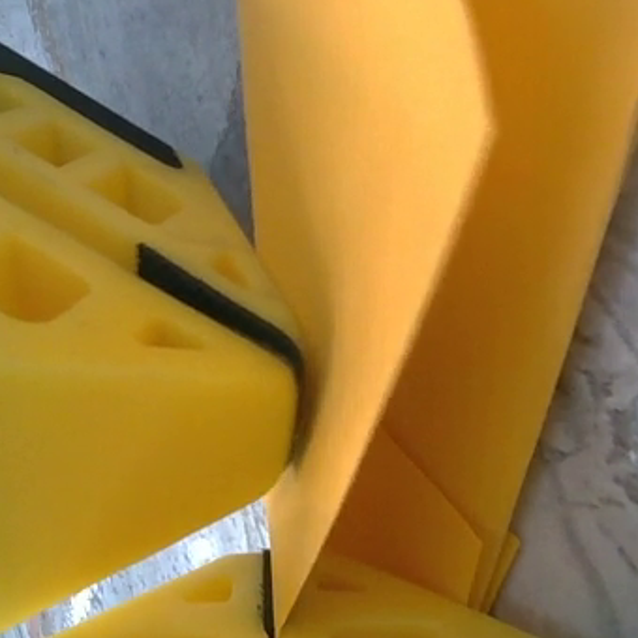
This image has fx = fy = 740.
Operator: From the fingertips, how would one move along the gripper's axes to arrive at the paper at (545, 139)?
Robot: 23 millimetres right, 58 millimetres up, 7 millimetres back
